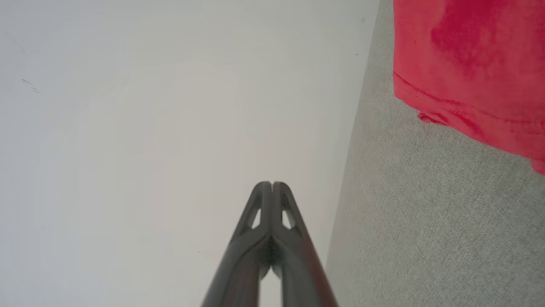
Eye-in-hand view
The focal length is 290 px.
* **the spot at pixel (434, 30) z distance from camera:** 16.4 cm.
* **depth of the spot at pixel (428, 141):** 23.0 cm.
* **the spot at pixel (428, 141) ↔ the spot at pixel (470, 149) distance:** 4.3 cm.
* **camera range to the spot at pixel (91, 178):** 66.6 cm.
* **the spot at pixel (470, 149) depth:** 18.8 cm.
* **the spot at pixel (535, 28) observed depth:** 11.8 cm.
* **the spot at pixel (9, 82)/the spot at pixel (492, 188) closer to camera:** The spot at pixel (492, 188).
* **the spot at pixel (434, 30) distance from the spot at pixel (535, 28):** 5.2 cm.
